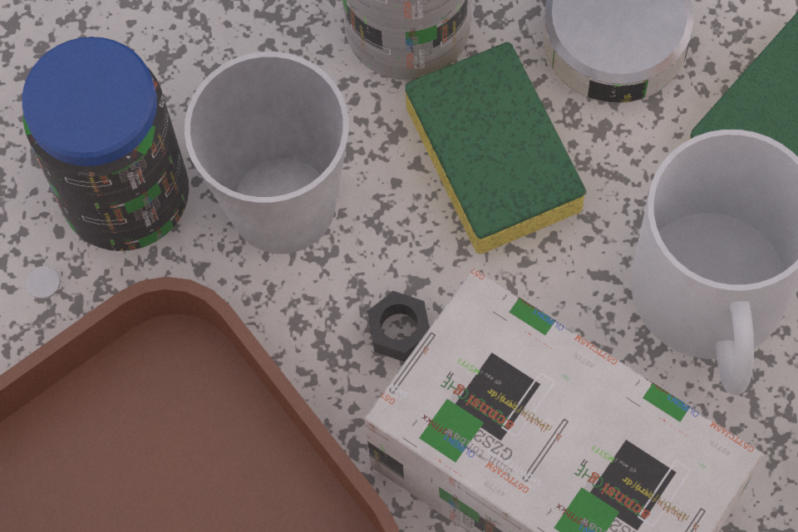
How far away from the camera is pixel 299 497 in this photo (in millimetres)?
1161

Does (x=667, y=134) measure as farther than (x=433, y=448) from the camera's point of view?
Yes

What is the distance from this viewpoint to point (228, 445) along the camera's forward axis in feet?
3.85

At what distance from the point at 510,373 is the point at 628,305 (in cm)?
13.8

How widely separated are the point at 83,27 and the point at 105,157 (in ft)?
0.64

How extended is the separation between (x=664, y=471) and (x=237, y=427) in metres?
0.25

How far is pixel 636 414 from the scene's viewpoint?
107.5 cm

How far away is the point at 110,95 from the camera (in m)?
1.10

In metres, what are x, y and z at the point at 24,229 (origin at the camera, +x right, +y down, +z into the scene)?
(-0.214, -0.021, 1.222)

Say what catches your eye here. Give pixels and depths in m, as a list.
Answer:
- box (546, 430): 1.074 m
- mug (722, 238): 1.205 m

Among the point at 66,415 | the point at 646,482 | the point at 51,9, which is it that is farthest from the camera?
the point at 51,9

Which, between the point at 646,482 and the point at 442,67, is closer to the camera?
the point at 646,482

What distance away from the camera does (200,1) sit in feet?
4.17

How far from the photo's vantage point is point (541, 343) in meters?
1.09

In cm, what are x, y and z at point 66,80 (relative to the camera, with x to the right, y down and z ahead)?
(-17.1, -9.6, 110.4)

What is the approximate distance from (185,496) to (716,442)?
0.958 feet

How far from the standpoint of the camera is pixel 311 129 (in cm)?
118.9

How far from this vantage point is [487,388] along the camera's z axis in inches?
42.60
